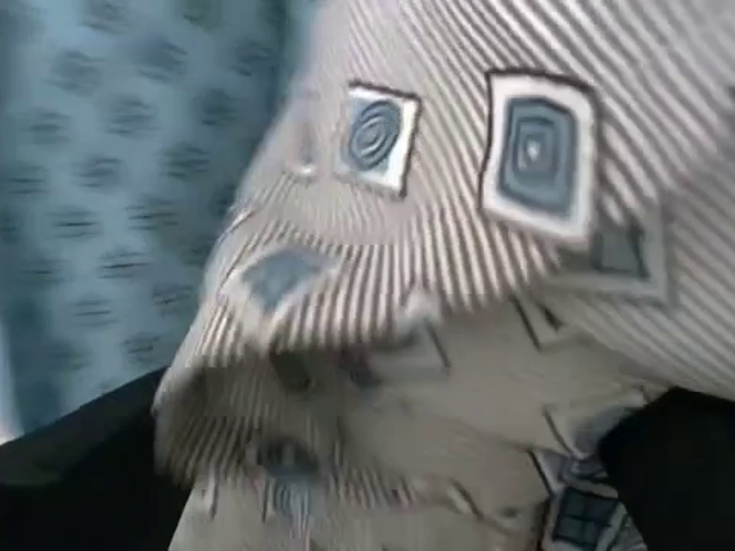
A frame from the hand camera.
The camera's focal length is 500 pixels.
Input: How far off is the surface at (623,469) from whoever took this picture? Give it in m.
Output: 0.088
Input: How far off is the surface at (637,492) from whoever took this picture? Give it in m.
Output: 0.085
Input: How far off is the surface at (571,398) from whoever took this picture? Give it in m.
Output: 0.072
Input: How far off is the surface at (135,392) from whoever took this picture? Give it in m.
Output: 0.080
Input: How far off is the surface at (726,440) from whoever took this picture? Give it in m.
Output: 0.069
